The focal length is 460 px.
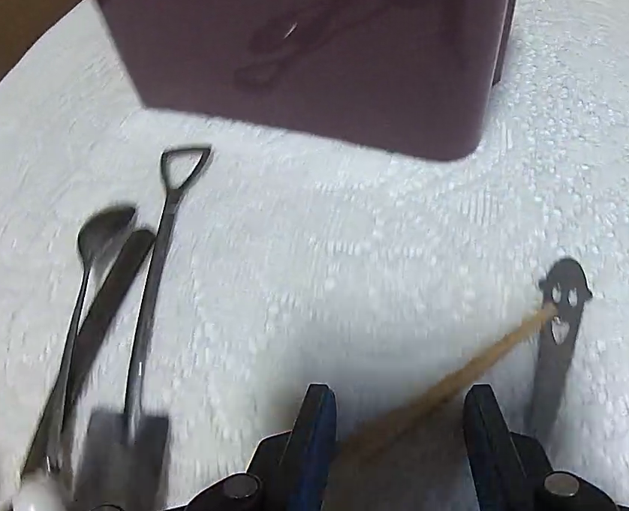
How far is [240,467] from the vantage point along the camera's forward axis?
121 mm

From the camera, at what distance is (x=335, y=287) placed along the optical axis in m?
0.15

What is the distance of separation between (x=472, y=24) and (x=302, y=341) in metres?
0.11

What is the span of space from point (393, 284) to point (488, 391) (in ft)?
0.17

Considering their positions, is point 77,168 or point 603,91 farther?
point 77,168

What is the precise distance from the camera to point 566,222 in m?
0.15

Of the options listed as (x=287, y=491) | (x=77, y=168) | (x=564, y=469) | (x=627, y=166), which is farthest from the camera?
(x=77, y=168)

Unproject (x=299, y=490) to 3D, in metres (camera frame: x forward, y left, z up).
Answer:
(0.076, 0.004, -0.042)

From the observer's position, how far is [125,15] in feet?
0.57

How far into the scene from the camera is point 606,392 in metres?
0.11

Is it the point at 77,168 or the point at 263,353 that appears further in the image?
the point at 77,168

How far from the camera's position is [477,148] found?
0.571ft

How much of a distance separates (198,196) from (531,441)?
14.9cm

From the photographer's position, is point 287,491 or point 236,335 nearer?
point 287,491

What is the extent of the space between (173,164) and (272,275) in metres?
0.08

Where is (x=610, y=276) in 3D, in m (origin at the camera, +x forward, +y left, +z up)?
(0.133, -0.099, -0.006)

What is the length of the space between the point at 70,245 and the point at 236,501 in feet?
0.50

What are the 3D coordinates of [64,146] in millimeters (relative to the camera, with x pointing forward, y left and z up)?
(225, 140, 60)

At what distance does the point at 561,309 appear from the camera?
0.13 meters

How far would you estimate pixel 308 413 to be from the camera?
0.10 m

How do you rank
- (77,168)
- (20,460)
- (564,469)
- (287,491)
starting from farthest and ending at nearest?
(77,168) > (20,460) > (564,469) > (287,491)

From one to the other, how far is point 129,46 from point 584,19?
260mm

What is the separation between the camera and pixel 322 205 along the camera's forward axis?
0.554 feet
